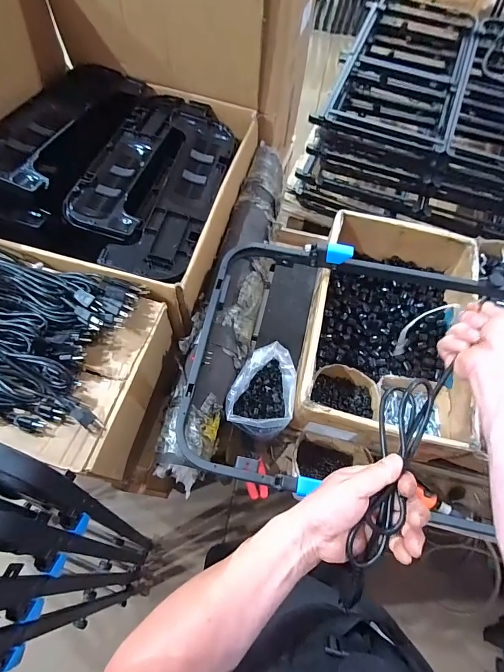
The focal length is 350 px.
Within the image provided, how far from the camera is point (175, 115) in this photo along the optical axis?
0.877 m

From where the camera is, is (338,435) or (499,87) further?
(499,87)

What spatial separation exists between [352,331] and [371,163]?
44.48 inches

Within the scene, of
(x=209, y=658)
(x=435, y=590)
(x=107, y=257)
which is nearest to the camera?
(x=209, y=658)

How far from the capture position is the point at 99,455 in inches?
22.03

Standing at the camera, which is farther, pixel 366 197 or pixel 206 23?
pixel 366 197

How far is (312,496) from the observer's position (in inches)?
15.01

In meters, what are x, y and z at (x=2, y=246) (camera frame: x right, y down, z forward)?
(-0.483, -0.171, 0.664)

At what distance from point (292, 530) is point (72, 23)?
3.986ft

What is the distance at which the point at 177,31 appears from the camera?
842mm

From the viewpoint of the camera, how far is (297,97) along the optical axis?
1.111 metres

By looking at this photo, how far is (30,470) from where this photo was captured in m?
0.458

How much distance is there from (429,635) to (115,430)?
1.489 m

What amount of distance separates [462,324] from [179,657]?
19.61 inches

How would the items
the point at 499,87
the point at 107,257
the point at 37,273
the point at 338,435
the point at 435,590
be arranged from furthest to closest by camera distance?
1. the point at 499,87
2. the point at 435,590
3. the point at 338,435
4. the point at 107,257
5. the point at 37,273

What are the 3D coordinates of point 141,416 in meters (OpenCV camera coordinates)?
(-0.228, 0.166, 0.691)

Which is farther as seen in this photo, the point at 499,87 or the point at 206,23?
the point at 499,87

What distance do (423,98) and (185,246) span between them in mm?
1836

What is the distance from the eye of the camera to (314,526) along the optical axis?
0.361m

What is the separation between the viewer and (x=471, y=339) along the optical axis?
45.9 cm

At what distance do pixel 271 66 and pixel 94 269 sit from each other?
62.1 cm

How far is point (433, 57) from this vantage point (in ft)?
6.872

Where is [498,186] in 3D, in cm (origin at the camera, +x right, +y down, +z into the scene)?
(108.0, -65.2, 163.2)
